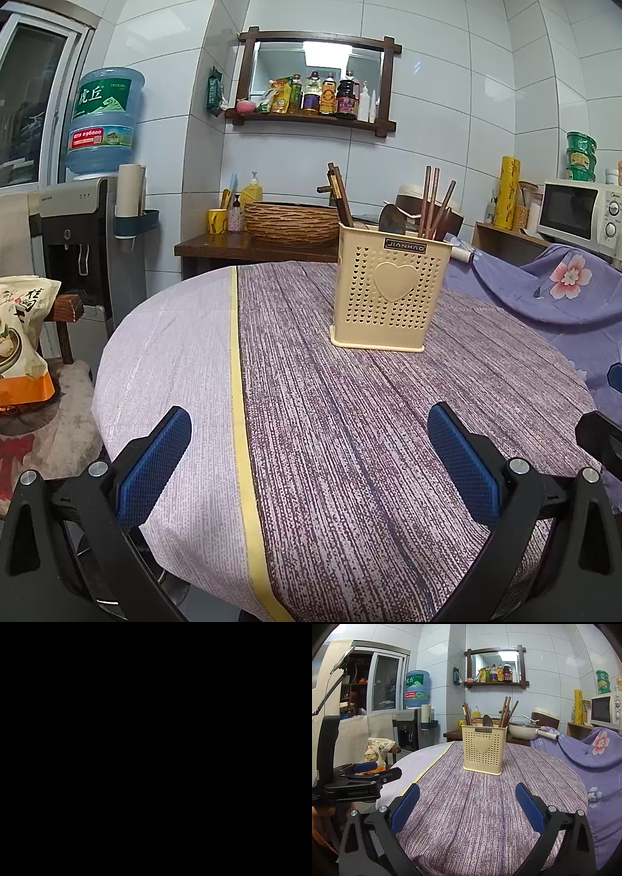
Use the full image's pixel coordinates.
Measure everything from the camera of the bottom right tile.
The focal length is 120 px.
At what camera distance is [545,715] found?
34.95 inches

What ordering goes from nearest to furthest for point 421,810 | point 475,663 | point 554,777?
point 421,810 → point 554,777 → point 475,663

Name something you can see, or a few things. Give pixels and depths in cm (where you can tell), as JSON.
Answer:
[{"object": "floral purple cloth", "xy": [598, 755]}, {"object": "dark spoon", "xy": [487, 721], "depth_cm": 39.6}]

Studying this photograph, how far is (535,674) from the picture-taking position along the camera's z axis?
986mm

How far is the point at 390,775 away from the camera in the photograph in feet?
0.474

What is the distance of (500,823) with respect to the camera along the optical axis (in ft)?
0.622

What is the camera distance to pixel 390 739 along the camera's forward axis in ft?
3.582

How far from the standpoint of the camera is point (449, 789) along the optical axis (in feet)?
1.008

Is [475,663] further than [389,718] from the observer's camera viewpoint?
Yes

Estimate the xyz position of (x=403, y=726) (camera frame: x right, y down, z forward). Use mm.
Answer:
(-633, -232, 1065)

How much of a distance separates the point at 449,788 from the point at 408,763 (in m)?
0.251

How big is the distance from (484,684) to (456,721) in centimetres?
55.2

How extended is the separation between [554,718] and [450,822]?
115.3 centimetres

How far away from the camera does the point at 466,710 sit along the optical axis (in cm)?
41.9

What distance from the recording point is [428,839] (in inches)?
6.04

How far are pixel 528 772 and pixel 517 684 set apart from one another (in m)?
1.098

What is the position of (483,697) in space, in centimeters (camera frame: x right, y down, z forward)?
(19.9, -61.7, 133.8)

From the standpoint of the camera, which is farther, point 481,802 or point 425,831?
point 481,802
